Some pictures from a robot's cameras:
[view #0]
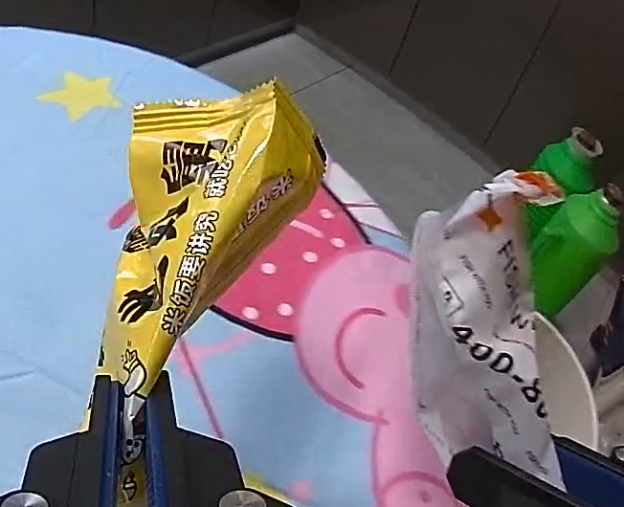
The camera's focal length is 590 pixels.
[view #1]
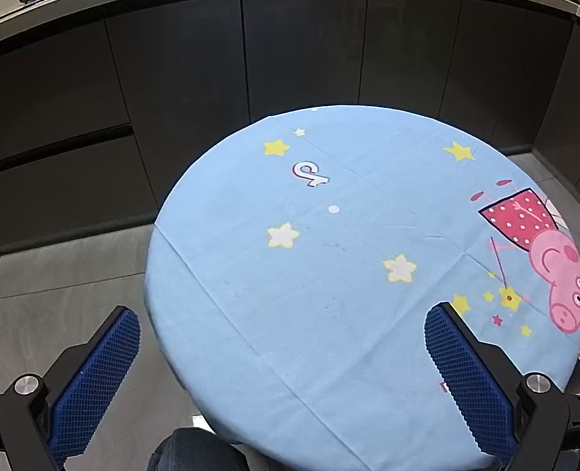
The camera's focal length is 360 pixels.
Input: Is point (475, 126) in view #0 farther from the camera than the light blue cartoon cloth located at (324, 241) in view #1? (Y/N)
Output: Y
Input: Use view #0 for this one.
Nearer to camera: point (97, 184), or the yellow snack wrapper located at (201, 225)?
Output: the yellow snack wrapper located at (201, 225)
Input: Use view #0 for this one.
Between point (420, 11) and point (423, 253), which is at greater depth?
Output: point (420, 11)
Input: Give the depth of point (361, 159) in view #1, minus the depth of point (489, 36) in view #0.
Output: -761 millimeters
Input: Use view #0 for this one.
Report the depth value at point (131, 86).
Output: roughly 360 millimeters
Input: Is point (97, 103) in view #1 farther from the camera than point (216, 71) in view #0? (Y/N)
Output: N
